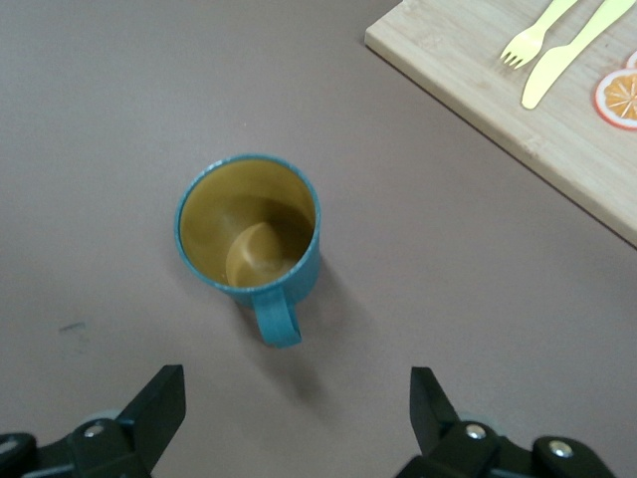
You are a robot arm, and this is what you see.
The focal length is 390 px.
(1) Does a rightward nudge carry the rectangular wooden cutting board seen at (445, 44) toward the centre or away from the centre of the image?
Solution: away from the centre
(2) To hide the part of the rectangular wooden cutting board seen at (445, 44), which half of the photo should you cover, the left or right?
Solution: right
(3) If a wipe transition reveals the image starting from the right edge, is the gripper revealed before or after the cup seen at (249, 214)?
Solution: before
